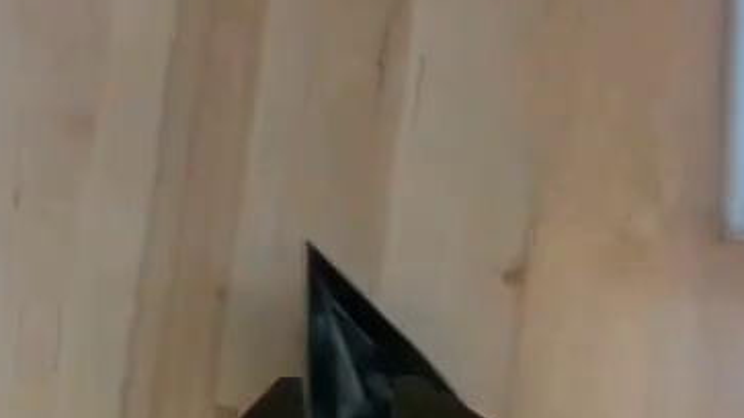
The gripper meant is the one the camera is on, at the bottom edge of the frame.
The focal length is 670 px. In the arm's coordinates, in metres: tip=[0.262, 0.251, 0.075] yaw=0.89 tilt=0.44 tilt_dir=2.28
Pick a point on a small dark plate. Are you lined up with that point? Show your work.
Small dark plate: pixel (351, 416)
Spot straight below the gripper: (319, 386)
Offset right in the image ≈ 0.009 m
Offset up in the image ≈ -0.008 m
Image right, in the arm's axes = (cos(yaw), sin(yaw)) = (cos(0.89), sin(0.89)) = (0.629, 0.777)
Image up, in the arm's axes = (-sin(yaw), cos(yaw)) = (-0.777, 0.629)
Move = offset right × image right + offset up × image up = 0.009 × (0.629, 0.777) + (-0.008) × (-0.777, 0.629) = (0.012, 0.002) m
Target = tip + move = (0.262, 0.251) + (0.012, 0.002) = (0.274, 0.253) m
Distance to move = √(0.012² + 0.002²) = 0.012 m
Lined up (within 0.02 m)? 0.012 < 0.02, so yes
